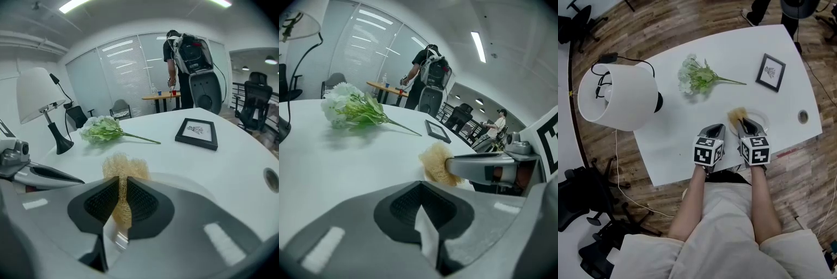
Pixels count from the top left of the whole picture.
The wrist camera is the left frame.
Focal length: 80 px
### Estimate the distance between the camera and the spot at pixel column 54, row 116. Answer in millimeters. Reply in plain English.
It's about 1307 mm away.

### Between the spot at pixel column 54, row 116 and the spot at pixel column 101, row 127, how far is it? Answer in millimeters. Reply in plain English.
Looks like 2211 mm.

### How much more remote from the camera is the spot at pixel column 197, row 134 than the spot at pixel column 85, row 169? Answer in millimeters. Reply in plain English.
That's about 39 mm.

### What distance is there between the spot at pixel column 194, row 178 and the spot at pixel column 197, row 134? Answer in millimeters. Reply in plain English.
It comes to 137 mm.

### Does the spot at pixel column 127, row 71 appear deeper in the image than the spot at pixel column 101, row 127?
yes

